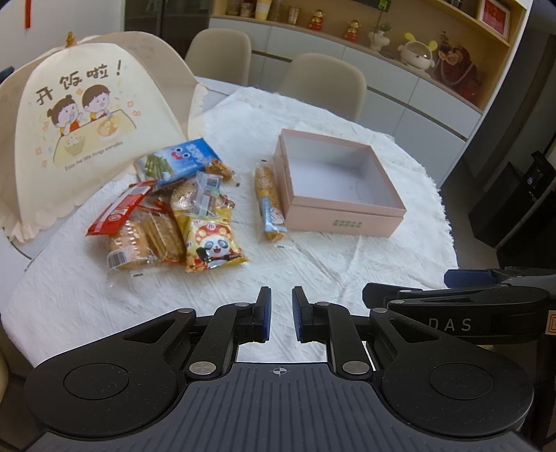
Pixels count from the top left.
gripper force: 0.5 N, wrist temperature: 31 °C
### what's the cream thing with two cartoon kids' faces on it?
it's a chair with a cream cover over its back.

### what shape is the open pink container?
rectangular with straight sides

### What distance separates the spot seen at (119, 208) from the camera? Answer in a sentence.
Its depth is about 317 mm.

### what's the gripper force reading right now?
the gripper force is 0.5 N.

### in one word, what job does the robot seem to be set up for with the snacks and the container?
packing

